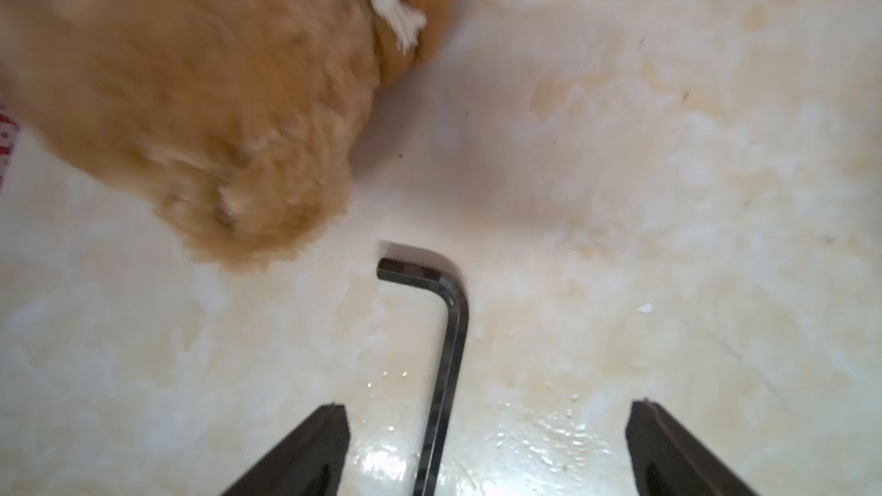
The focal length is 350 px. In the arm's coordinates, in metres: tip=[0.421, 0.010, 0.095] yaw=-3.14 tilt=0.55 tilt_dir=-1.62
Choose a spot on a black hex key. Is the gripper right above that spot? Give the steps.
Black hex key: pixel (449, 343)
Going straight down, the gripper lands at: (479, 347)
Offset right in the image ≈ -0.015 m
Offset up in the image ≈ 0.002 m
Image right, in the arm's axes = (cos(yaw), sin(yaw)) = (cos(-3.14), sin(-3.14)) = (-1.000, -0.002)
Image up, in the arm's axes = (-sin(yaw), cos(yaw)) = (0.002, -1.000)
Move = offset right × image right + offset up × image up = -0.015 × (-1.000, -0.002) + 0.002 × (0.002, -1.000) = (0.015, -0.002) m
Goal = tip + move = (0.421, 0.010) + (0.015, -0.002) = (0.436, 0.008) m
Length of the move = √(0.015² + (-0.002)²) = 0.015 m
Lined up (within 0.02 m)? 0.015 < 0.02, so yes
